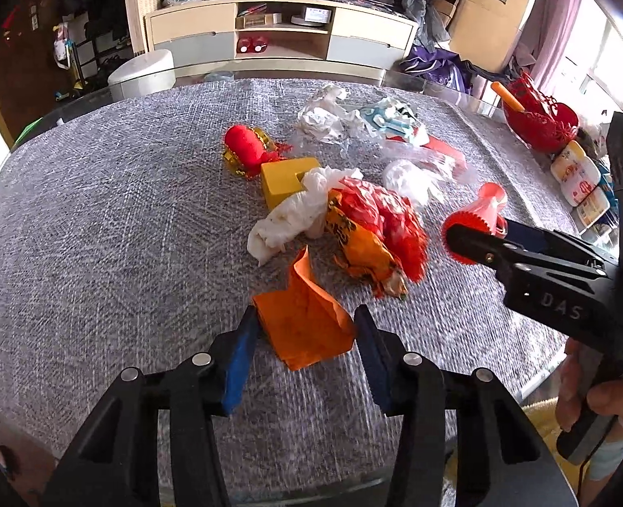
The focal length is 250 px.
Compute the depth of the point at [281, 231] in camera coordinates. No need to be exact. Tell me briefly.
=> The camera is 13 cm from the point at [281, 231].
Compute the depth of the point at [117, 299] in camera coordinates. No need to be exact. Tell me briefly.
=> The camera is 12 cm from the point at [117, 299].
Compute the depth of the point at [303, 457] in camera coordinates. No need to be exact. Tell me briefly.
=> The camera is 10 cm from the point at [303, 457].
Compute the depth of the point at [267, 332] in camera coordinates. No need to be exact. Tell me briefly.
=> The camera is 12 cm from the point at [267, 332].
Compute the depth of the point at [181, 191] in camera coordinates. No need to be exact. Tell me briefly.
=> The camera is 17 cm from the point at [181, 191].
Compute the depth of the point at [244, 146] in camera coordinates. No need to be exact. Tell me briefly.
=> The camera is 15 cm from the point at [244, 146].
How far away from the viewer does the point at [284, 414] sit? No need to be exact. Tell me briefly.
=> Depth: 11 cm.
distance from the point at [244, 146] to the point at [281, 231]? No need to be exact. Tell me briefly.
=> About 7 cm apart.
